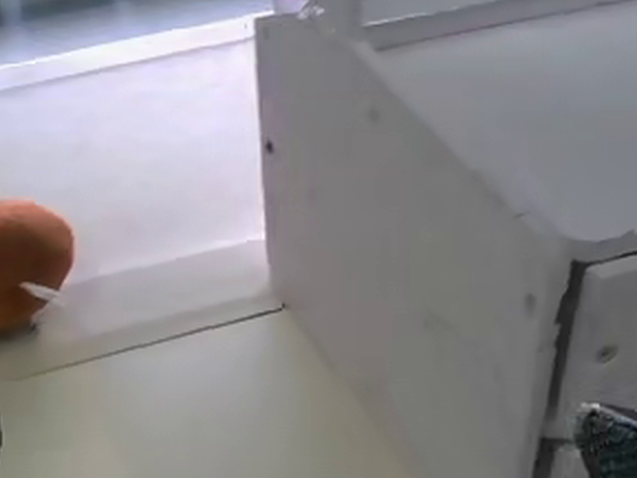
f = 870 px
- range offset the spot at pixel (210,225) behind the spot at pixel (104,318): 0.066 m
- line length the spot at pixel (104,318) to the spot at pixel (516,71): 0.206 m
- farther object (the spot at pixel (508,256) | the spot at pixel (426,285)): the spot at pixel (426,285)
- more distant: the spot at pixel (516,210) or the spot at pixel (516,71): the spot at pixel (516,71)
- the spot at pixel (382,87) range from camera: 0.259 m
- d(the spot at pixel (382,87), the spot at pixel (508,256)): 0.071 m
